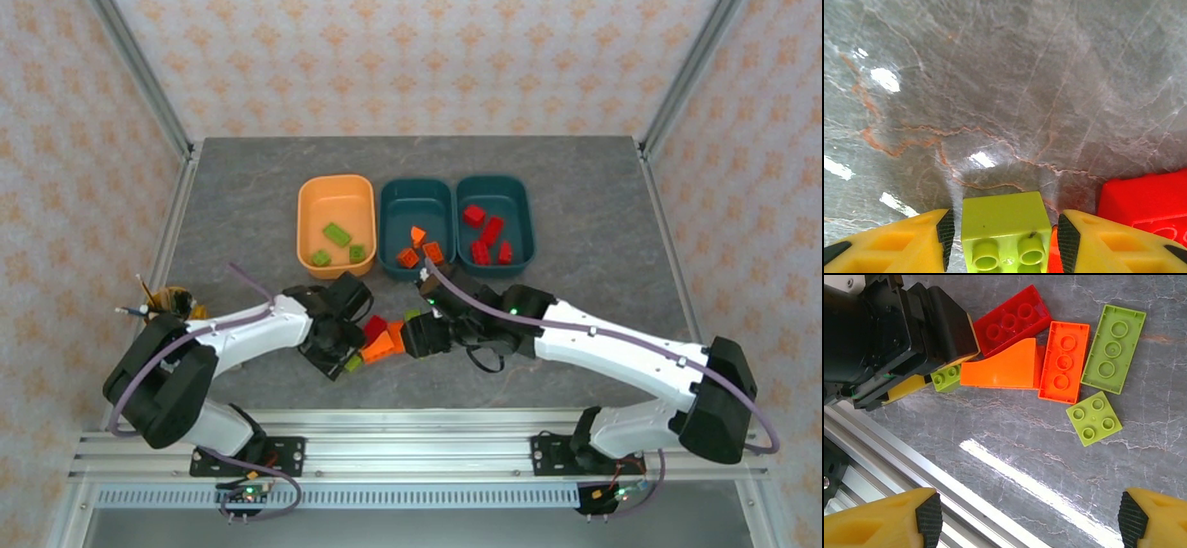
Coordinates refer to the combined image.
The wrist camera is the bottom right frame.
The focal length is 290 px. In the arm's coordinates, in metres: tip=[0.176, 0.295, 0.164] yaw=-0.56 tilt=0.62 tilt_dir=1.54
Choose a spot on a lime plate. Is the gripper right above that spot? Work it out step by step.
Lime plate: at (1113, 348)
Going straight down, the gripper lands at: (1092, 448)
Offset right in the image ~ 0.019 m
Offset up in the image ~ 0.078 m
Image right, in the arm's axes = (cos(yaw), sin(yaw)) = (cos(-0.56), sin(-0.56)) = (0.847, -0.531)
Image up, in the arm's axes = (-sin(yaw), cos(yaw)) = (0.531, 0.847)
Move = offset right * image right + offset up * image up = 0.019 * (0.847, -0.531) + 0.078 * (0.531, 0.847) = (0.058, 0.056) m
Target = tip + move = (0.176, 0.295) + (0.058, 0.056) = (0.234, 0.351) m
Length of the move = sqrt(0.058**2 + 0.056**2) = 0.081 m
Lined up (within 0.02 m)? 0.081 >= 0.02, so no
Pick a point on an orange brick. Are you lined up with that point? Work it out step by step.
Orange brick: at (1064, 361)
Going straight down, the gripper lands at: (1092, 448)
Offset right in the image ~ -0.019 m
Offset up in the image ~ 0.070 m
Image right, in the arm's axes = (cos(yaw), sin(yaw)) = (cos(-0.56), sin(-0.56)) = (0.847, -0.531)
Image up, in the arm's axes = (-sin(yaw), cos(yaw)) = (0.531, 0.847)
Move = offset right * image right + offset up * image up = -0.019 * (0.847, -0.531) + 0.070 * (0.531, 0.847) = (0.021, 0.069) m
Target = tip + move = (0.176, 0.295) + (0.021, 0.069) = (0.197, 0.364) m
Length of the move = sqrt(0.021**2 + 0.069**2) = 0.072 m
Lined up (within 0.02 m)? 0.072 >= 0.02, so no
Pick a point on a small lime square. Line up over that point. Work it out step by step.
Small lime square: at (1094, 417)
Going straight down, the gripper lands at: (1092, 448)
Offset right in the image ~ 0.004 m
Offset up in the image ~ 0.025 m
Image right, in the arm's axes = (cos(yaw), sin(yaw)) = (cos(-0.56), sin(-0.56)) = (0.847, -0.531)
Image up, in the arm's axes = (-sin(yaw), cos(yaw)) = (0.531, 0.847)
Move = offset right * image right + offset up * image up = 0.004 * (0.847, -0.531) + 0.025 * (0.531, 0.847) = (0.017, 0.019) m
Target = tip + move = (0.176, 0.295) + (0.017, 0.019) = (0.193, 0.314) m
Length of the move = sqrt(0.017**2 + 0.019**2) = 0.025 m
Lined up before moving (within 0.02 m)? 0.025 >= 0.02, so no
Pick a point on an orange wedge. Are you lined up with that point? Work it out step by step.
Orange wedge: at (1004, 368)
Going straight down, the gripper lands at: (1092, 448)
Offset right in the image ~ -0.062 m
Offset up in the image ~ 0.064 m
Image right, in the arm's axes = (cos(yaw), sin(yaw)) = (cos(-0.56), sin(-0.56)) = (0.847, -0.531)
Image up, in the arm's axes = (-sin(yaw), cos(yaw)) = (0.531, 0.847)
Move = offset right * image right + offset up * image up = -0.062 * (0.847, -0.531) + 0.064 * (0.531, 0.847) = (-0.019, 0.087) m
Target = tip + move = (0.176, 0.295) + (-0.019, 0.087) = (0.157, 0.382) m
Length of the move = sqrt((-0.019)**2 + 0.087**2) = 0.089 m
Lined up (within 0.02 m)? 0.089 >= 0.02, so no
